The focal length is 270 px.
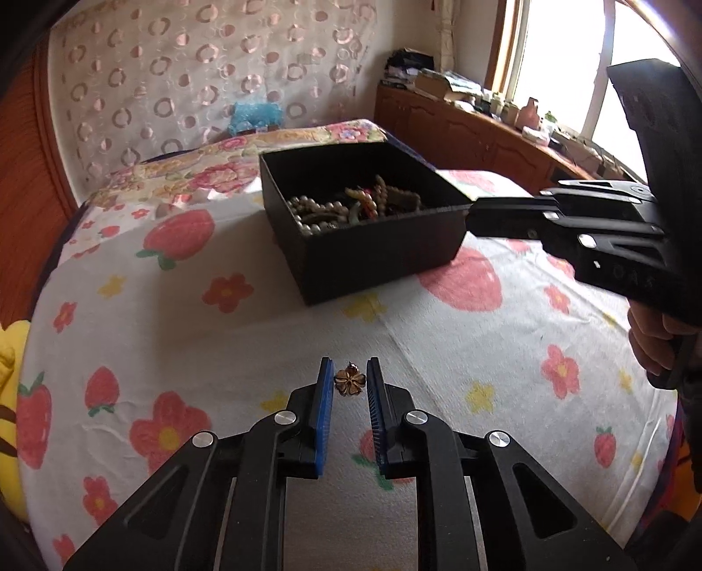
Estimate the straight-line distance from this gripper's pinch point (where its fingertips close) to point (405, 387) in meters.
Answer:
0.034

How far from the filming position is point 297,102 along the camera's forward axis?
1535mm

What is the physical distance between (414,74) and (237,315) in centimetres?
210.0

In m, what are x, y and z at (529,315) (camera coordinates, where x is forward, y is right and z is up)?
(0.181, 0.143, -0.013)

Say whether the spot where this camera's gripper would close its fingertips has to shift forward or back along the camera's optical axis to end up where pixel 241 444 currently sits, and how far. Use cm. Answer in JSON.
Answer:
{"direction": "back", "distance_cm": 6.4}

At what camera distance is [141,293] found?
0.524 ft

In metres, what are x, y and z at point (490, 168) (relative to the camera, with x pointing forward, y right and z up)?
(1.177, 0.743, 0.689)

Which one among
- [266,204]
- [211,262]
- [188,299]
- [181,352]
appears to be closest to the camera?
[181,352]

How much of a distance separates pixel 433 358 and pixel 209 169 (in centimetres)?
109.5

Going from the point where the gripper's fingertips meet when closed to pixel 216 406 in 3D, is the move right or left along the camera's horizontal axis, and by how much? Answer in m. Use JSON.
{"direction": "left", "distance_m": 0.070}

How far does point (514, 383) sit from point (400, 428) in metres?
0.115

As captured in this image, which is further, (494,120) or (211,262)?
(494,120)

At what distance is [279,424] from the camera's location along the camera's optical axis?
0.072 metres

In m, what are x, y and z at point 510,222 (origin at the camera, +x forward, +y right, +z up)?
(0.114, 0.080, 0.038)

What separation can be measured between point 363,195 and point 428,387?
14.2 centimetres

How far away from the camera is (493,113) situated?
4.086ft

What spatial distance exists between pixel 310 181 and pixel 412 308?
143 millimetres

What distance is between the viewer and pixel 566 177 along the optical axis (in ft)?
2.719

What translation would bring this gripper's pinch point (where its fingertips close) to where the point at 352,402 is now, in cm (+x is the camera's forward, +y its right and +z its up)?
(0.1, 0.1, -1.9)

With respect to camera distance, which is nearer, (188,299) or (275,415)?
(275,415)

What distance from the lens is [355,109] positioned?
174.8 centimetres

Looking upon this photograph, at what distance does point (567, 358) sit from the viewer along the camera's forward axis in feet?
0.515

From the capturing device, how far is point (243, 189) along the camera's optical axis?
28.94 inches

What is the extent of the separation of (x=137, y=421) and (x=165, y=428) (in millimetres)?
21

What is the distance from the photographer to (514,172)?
105.6cm

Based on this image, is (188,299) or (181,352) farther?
(188,299)

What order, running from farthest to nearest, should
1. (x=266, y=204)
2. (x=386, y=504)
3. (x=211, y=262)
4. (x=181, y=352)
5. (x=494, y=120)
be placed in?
(x=494, y=120) > (x=266, y=204) > (x=211, y=262) > (x=181, y=352) > (x=386, y=504)
